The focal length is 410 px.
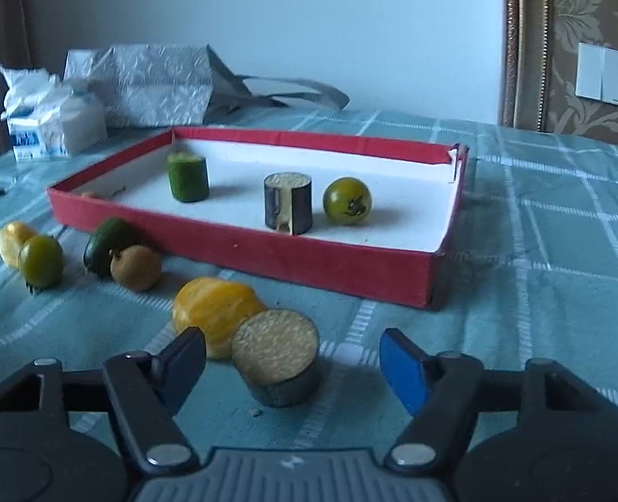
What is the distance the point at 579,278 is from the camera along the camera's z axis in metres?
0.235

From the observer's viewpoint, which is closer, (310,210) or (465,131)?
(310,210)

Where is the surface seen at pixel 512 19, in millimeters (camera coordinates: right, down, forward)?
(321, -352, 517)

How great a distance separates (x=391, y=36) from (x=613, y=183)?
489mm

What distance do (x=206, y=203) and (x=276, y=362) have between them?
21.7 centimetres

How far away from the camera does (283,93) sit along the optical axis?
0.622m

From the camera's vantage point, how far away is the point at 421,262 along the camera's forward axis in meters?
0.203

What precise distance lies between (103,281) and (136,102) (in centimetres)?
41.6

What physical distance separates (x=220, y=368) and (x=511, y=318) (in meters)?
0.155

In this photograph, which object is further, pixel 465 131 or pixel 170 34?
pixel 170 34

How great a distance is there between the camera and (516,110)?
0.590 metres

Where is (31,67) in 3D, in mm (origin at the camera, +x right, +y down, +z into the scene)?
(-835, -549, 967)

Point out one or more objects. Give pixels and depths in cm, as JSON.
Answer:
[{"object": "green tomato", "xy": [348, 200], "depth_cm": 28.4}, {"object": "brown fruit", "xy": [136, 266], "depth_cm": 23.1}, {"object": "red tray", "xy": [250, 258], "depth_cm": 24.5}, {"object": "yellow fruit", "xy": [214, 311], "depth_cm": 19.5}, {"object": "eggplant slice", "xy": [275, 359], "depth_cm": 15.7}]

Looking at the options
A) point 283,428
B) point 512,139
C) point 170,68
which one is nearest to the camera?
point 283,428

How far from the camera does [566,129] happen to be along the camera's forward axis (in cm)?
58.2

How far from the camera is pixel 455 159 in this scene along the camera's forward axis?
1.153 ft

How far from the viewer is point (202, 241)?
252mm

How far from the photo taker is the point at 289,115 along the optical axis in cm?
60.7
